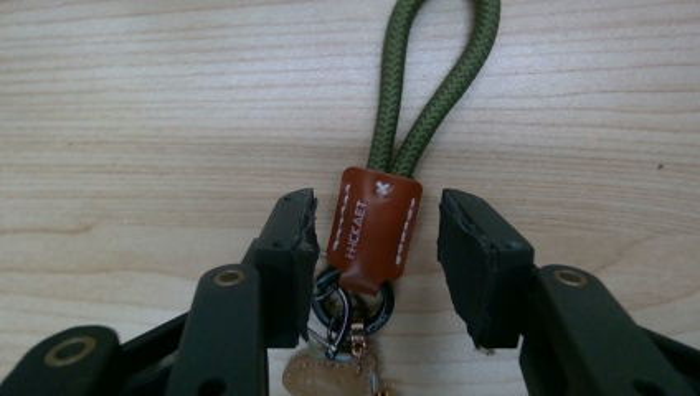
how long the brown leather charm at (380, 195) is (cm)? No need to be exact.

4 cm

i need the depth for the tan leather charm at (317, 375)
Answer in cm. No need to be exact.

13 cm

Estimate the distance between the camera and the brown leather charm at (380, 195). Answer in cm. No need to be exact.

11 cm

